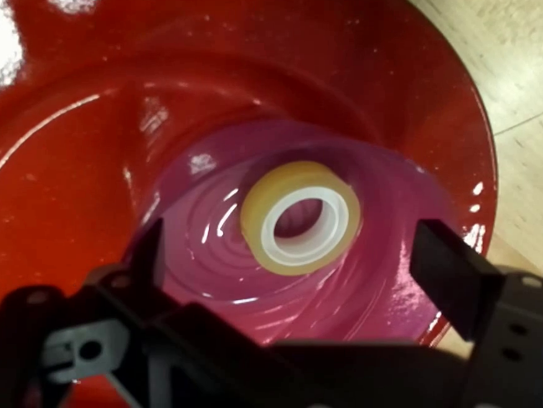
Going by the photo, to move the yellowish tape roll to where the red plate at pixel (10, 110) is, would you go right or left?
Left.
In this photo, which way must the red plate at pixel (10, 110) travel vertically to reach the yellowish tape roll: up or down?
Down.
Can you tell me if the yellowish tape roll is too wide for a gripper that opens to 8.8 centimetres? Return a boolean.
False
